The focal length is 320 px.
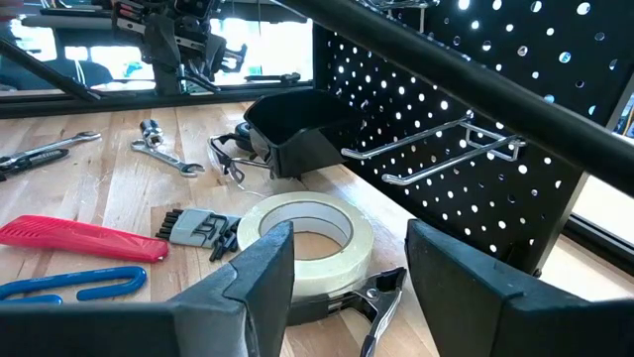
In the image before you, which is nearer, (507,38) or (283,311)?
(283,311)

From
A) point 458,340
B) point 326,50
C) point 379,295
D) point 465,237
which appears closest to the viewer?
point 458,340

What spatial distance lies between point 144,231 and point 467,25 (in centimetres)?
34.8

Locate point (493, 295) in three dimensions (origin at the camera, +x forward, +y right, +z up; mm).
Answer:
(60, 32, -22)

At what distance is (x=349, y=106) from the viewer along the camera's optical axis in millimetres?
373

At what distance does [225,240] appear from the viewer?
0.299 metres

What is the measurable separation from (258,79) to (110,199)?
0.479 meters

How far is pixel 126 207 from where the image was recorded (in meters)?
0.346

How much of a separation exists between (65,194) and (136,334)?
422 millimetres

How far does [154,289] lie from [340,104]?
0.870ft

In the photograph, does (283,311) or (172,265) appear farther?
(172,265)

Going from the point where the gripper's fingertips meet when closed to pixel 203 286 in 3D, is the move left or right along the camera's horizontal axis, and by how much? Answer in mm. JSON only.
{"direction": "left", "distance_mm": 35}

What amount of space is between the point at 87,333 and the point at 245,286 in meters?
0.030

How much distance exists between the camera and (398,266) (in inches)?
11.68

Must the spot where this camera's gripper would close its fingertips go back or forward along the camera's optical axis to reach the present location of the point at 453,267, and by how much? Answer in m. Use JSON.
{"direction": "back", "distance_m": 0.035}

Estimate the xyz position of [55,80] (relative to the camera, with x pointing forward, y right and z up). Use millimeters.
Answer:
(545, -460, 170)

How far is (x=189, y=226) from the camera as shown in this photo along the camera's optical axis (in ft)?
1.005

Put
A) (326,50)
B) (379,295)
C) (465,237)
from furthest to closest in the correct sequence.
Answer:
(326,50) → (465,237) → (379,295)

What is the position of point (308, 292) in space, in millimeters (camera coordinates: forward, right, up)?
(229, -11, -80)

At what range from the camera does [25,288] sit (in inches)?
9.49

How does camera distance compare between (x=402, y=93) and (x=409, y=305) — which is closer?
(x=409, y=305)

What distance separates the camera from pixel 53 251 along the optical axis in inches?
11.17

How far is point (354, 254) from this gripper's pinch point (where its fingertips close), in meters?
0.138

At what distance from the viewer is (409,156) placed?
13.18 inches

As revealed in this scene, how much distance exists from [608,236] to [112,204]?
0.537 metres

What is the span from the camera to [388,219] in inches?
14.11

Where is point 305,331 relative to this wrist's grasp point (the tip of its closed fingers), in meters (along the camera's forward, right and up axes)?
(0.124, -0.024, -0.092)
